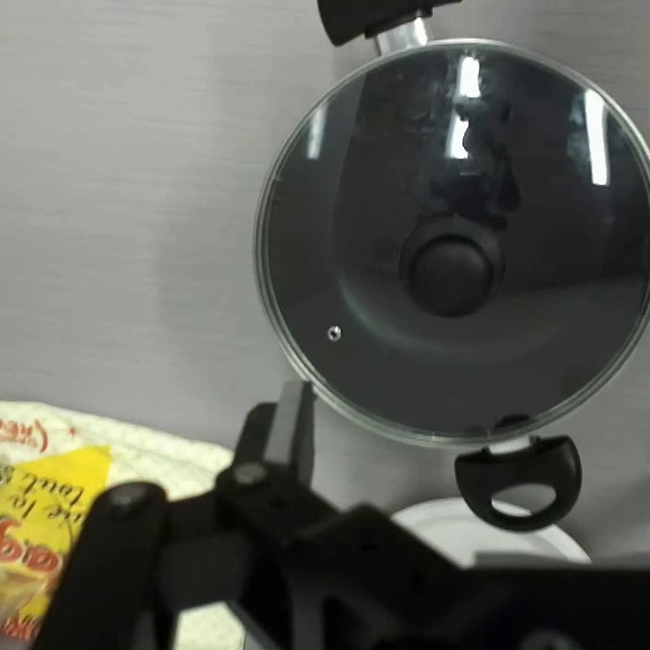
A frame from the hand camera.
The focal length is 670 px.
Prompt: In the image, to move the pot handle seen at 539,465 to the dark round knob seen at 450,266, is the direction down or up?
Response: up

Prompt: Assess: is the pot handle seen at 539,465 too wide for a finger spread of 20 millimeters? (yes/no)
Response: yes

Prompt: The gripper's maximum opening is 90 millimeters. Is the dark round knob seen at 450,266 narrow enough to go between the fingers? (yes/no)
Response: yes

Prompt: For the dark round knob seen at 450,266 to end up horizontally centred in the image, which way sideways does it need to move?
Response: left

